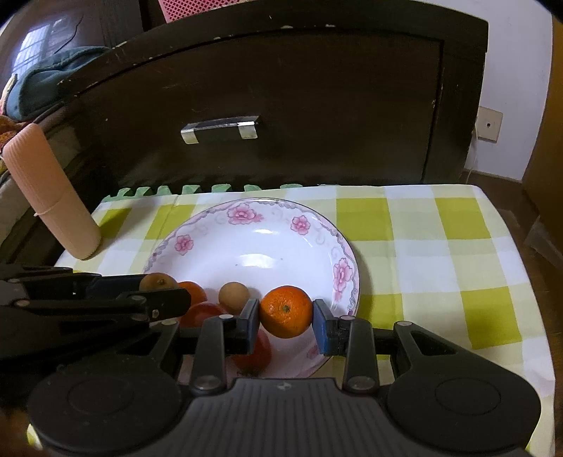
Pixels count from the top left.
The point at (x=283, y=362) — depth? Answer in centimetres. 16.5cm
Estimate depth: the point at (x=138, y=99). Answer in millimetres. 246mm
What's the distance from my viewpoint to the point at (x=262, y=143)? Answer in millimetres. 272mm
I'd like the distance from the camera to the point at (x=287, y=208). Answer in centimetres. 23.7cm
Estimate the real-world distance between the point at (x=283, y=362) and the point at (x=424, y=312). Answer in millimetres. 117mm
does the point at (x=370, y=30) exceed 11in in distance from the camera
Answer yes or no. no
